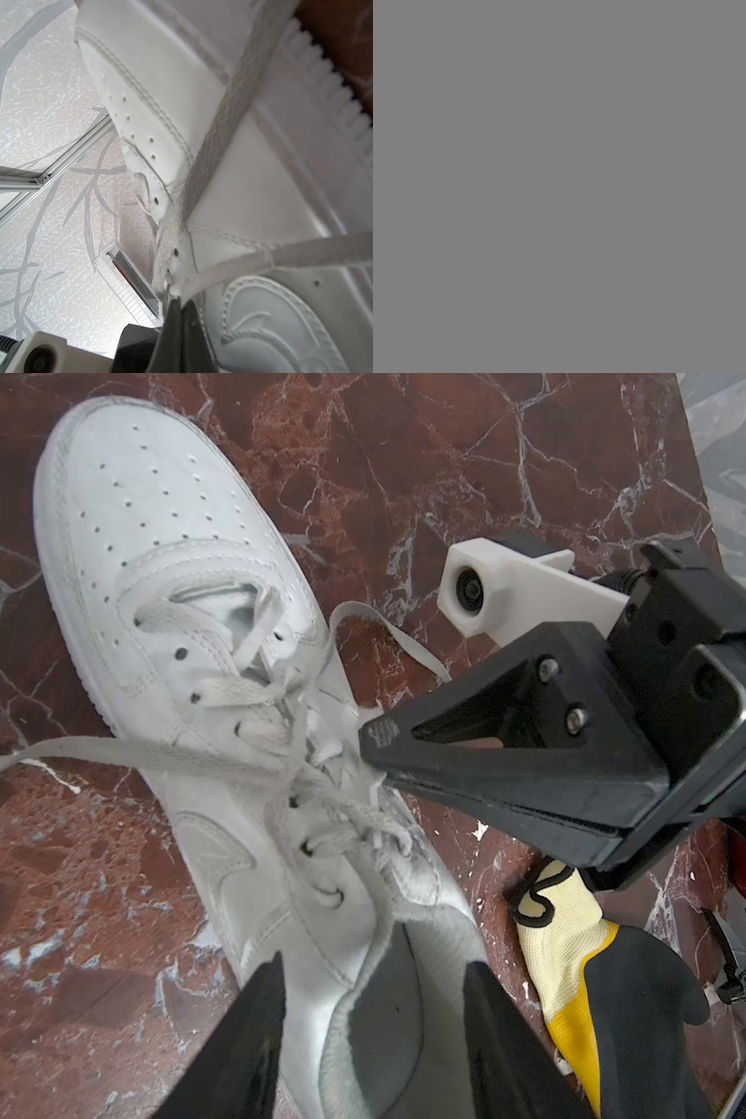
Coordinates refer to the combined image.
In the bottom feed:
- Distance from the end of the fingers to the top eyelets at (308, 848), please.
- 1.4 inches
